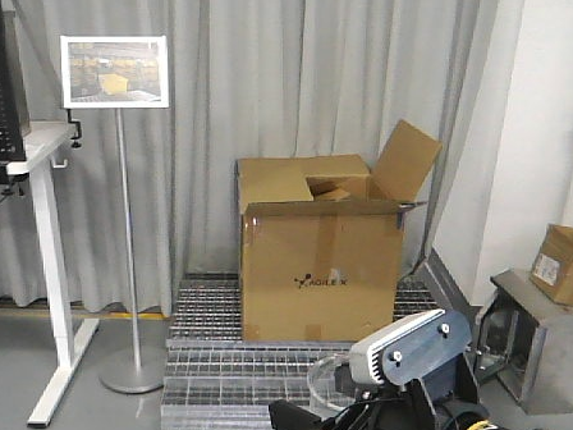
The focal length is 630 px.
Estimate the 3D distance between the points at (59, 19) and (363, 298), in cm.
146.8
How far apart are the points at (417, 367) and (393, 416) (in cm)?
4.9
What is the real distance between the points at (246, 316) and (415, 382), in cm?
170.1
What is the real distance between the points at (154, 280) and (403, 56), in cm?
129.6
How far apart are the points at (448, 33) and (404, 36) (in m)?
0.16
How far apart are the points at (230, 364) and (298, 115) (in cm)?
101.1
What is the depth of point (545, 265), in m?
2.07
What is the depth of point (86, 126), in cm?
240.0
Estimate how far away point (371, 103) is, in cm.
238.9
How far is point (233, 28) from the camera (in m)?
2.29
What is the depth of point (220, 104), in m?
2.36
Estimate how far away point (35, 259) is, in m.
2.67
